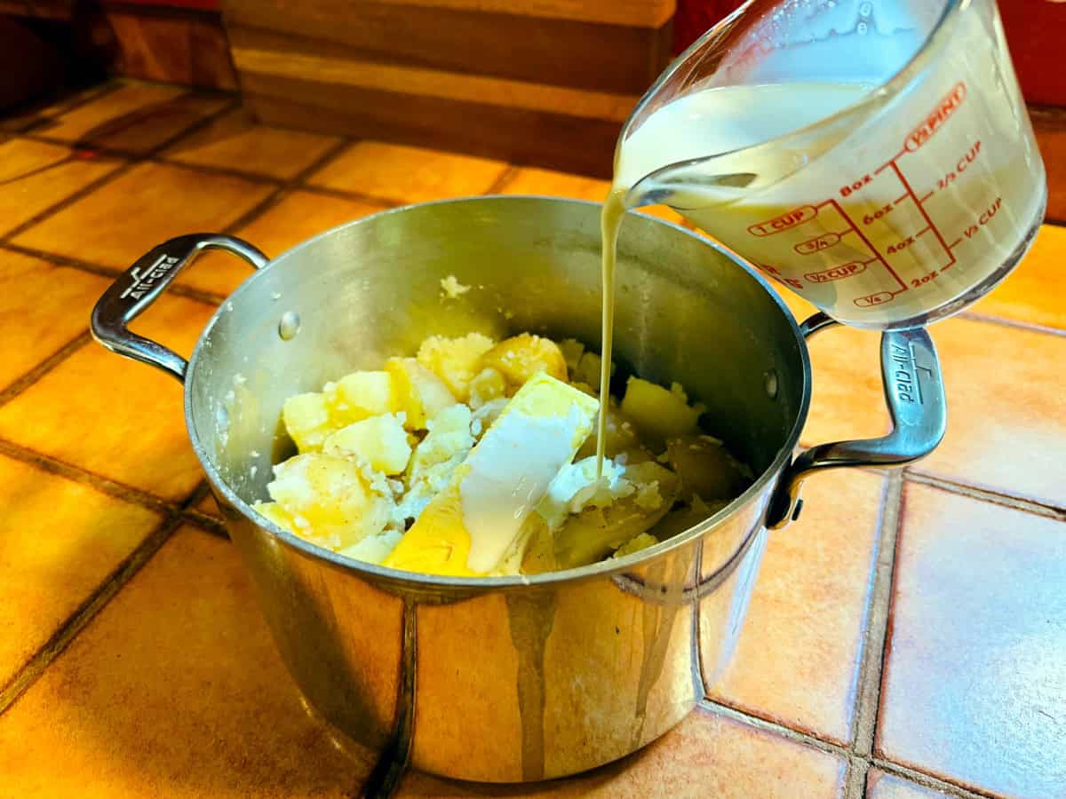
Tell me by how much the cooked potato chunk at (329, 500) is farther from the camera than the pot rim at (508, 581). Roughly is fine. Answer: That's about 0.12 m.
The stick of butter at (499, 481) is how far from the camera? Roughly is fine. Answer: Somewhere near 0.48 m.
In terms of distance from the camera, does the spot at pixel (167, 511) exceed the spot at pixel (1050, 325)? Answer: No.
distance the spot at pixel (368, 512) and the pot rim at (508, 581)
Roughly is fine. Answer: Best guess: 0.15 m.
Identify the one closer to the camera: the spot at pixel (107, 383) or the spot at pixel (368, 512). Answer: Going with the spot at pixel (368, 512).
